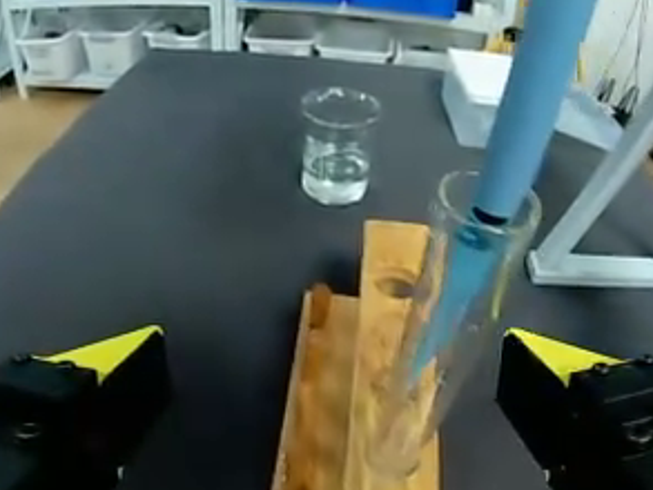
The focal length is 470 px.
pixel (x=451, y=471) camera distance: 240 millimetres
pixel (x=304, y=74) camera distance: 598 millimetres
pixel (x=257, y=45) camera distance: 1793 millimetres
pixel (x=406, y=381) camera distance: 121 millimetres
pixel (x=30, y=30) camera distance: 1937 millimetres
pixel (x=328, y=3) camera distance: 1578 millimetres
